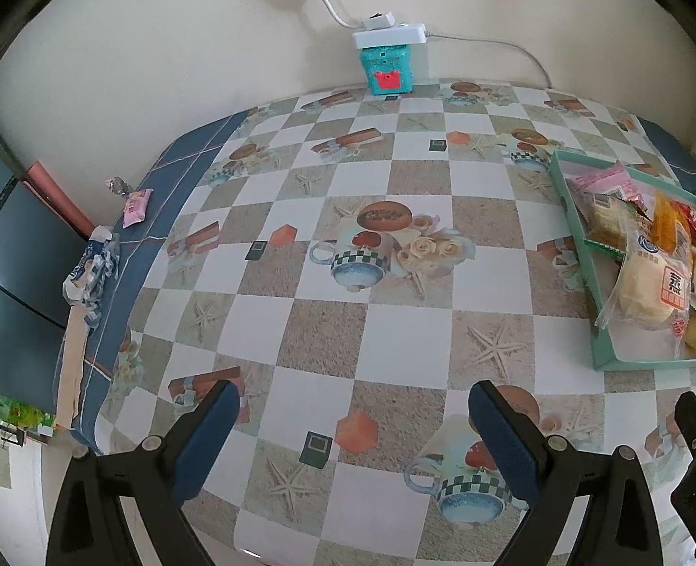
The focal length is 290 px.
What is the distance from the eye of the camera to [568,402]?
0.486 ft

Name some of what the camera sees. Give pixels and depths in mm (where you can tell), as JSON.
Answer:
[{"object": "crumpled wrapper", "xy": [92, 271]}, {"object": "small pink packet", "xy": [136, 206], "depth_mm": 409}, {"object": "white power strip", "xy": [390, 36]}]

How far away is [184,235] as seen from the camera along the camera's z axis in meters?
0.349

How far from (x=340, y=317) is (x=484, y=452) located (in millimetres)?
150

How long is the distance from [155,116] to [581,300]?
0.934 meters

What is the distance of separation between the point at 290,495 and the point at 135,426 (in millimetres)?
201

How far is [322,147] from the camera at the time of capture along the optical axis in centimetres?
36.4

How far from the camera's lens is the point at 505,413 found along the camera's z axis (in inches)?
3.01

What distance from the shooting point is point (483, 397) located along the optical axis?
9.1cm

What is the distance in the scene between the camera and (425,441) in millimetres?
165

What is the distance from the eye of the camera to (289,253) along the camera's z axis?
0.277 meters

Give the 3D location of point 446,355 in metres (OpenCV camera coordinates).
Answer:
(0.070, 0.051, 0.193)

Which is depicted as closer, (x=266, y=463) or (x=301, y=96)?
(x=266, y=463)

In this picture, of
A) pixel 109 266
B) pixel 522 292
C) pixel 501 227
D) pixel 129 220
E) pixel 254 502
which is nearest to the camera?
pixel 254 502

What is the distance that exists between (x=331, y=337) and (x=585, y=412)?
0.209 meters

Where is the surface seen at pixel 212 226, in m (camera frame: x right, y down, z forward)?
(-0.174, -0.076, 0.339)

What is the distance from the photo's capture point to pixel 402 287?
0.229 metres
